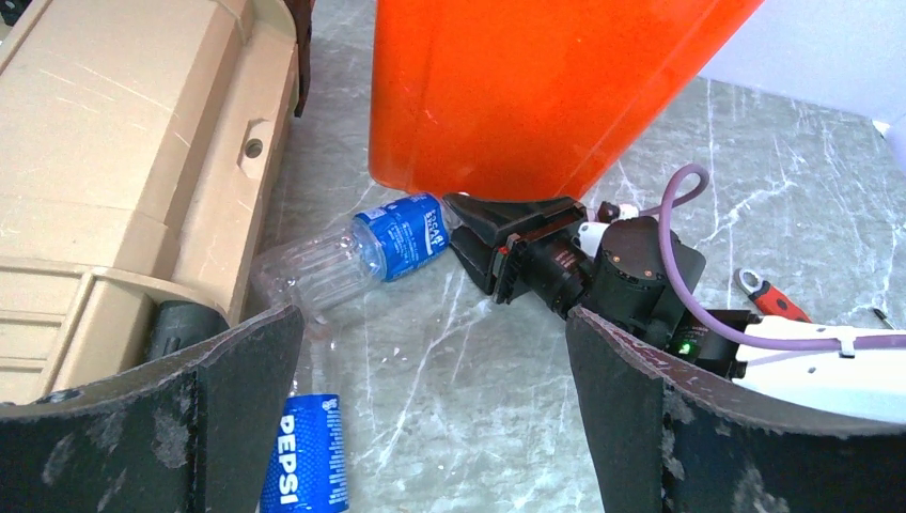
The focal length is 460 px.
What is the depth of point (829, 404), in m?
0.27
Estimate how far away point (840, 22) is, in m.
0.66
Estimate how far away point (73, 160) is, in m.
0.19
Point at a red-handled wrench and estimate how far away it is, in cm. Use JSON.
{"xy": [775, 305], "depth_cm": 51.6}
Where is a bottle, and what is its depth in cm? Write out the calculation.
Position in the image: (312, 273)
Opposite edges: (345, 225), (371, 289)
Apparent size = √((371 − 345)² + (289 − 225)²) = 69 px
True size ≈ 6.9 cm
Distance = focal length × true size / apparent size = 460 × 6.9 / 69 = 46.0 cm
